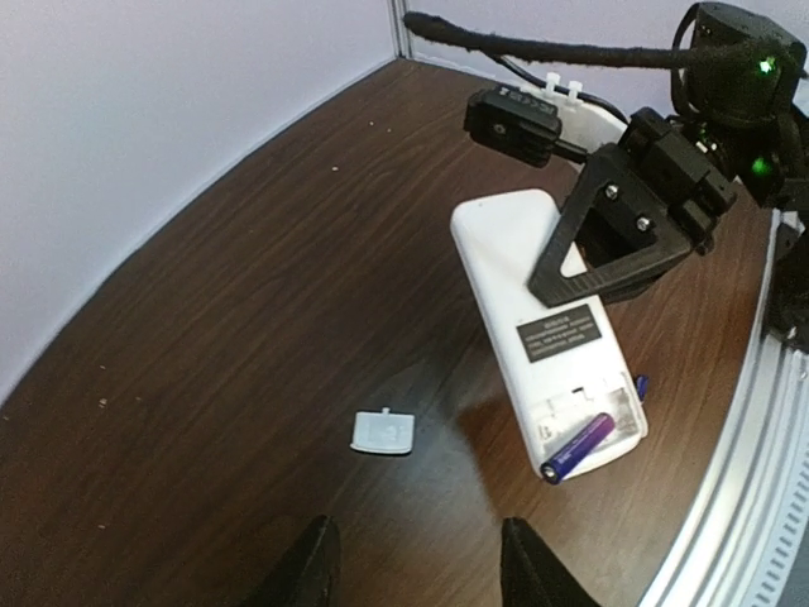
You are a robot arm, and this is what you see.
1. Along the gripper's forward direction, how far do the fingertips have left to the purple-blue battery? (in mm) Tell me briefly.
That'd be 65 millimeters.
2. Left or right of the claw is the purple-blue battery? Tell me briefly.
The purple-blue battery? right.
